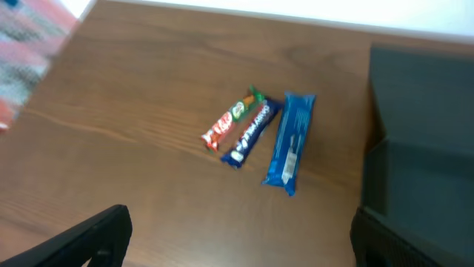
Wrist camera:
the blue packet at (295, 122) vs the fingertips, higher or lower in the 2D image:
Higher
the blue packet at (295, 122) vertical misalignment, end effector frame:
Down 82 millimetres
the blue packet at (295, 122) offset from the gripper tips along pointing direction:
287 millimetres
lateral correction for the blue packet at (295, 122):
Right
